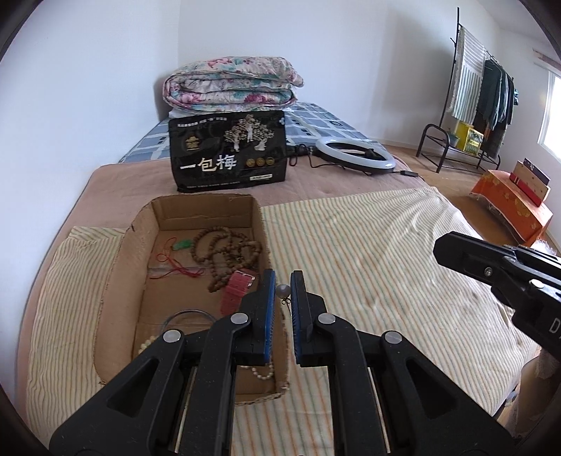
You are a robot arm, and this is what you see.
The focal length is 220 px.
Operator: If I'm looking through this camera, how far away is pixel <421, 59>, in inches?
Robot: ~48.7 in
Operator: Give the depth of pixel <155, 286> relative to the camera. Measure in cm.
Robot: ~23.9 cm
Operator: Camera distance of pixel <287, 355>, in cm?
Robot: ~14.4 cm
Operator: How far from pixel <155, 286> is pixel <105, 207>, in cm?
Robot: ~26.2 cm
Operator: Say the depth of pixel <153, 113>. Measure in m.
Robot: ~0.839 m
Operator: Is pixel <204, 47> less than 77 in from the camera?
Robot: yes
